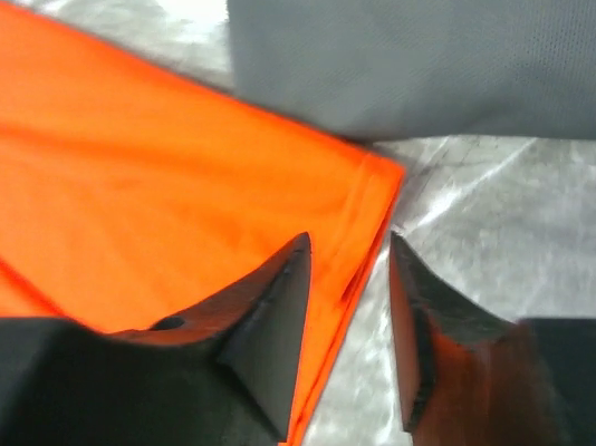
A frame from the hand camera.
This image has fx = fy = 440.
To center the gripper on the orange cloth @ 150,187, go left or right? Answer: Confirmed: left.
